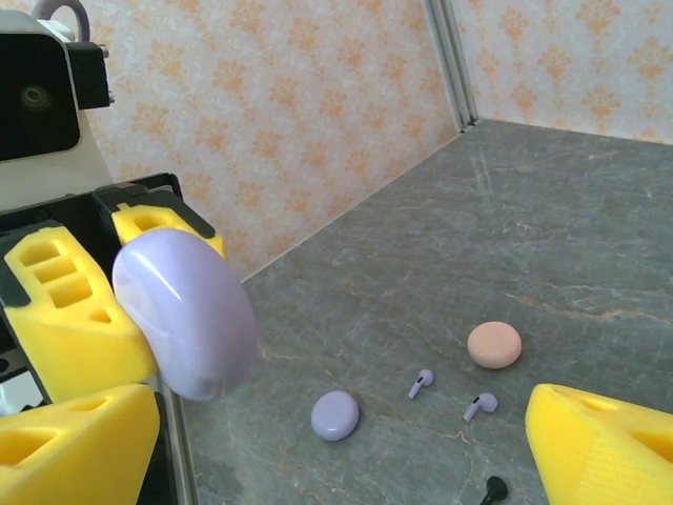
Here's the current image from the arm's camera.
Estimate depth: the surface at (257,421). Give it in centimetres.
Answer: around 46.1 centimetres
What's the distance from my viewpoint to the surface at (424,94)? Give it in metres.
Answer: around 0.827 metres
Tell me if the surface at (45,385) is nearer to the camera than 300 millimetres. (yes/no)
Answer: yes
